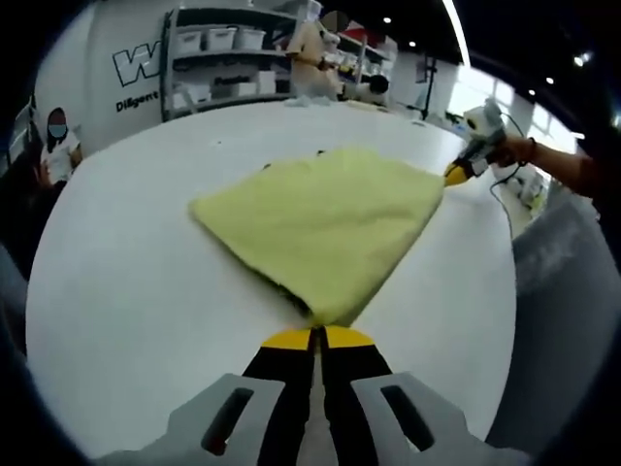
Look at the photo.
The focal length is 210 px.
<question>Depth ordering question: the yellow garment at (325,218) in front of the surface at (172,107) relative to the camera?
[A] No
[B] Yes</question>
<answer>[B]</answer>
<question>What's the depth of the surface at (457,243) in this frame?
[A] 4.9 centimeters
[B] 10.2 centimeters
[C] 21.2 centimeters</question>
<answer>[C]</answer>
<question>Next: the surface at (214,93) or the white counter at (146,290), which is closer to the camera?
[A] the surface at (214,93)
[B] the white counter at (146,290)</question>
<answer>[B]</answer>
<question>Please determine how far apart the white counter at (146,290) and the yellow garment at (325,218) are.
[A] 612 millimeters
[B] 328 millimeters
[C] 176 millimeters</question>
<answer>[C]</answer>
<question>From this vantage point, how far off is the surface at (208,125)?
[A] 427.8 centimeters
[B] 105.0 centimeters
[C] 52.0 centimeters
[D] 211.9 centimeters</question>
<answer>[C]</answer>
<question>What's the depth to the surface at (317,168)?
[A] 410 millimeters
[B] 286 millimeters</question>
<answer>[B]</answer>
